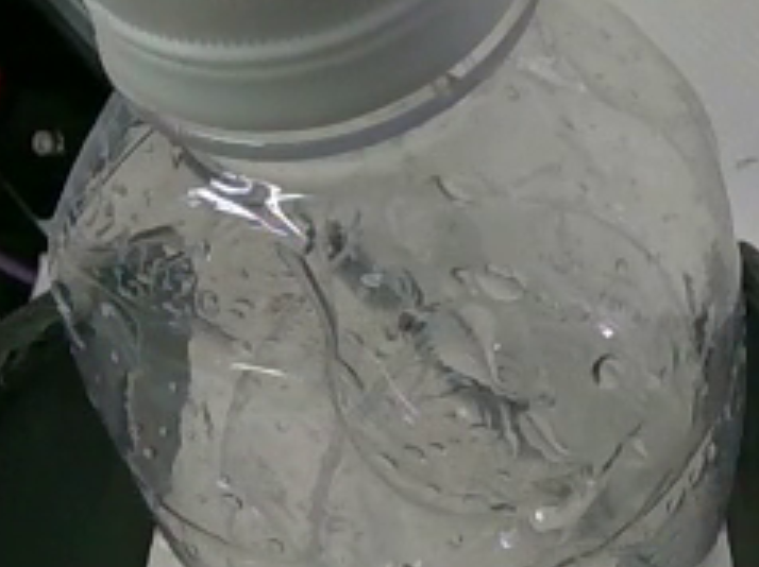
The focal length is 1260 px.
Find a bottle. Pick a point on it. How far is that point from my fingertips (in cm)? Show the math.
Where the fingertips would meet: at (444, 263), depth ≈ 14.9 cm
Bottle: at (397, 278), depth ≈ 10.6 cm
Ahead = object depth - fingertip depth = 10.6 - 14.9 = -4.3 cm
Right of the fingertips ≈ -0.2 cm
Down from the fingertips ≈ -0.4 cm
Distance = √(ahead² + right² + down²) = √((-4.3)² + (-0.2)² + (-0.4)²) = 4.3 cm
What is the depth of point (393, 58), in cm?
9.4
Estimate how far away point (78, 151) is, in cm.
49.7
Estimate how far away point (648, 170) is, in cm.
11.5
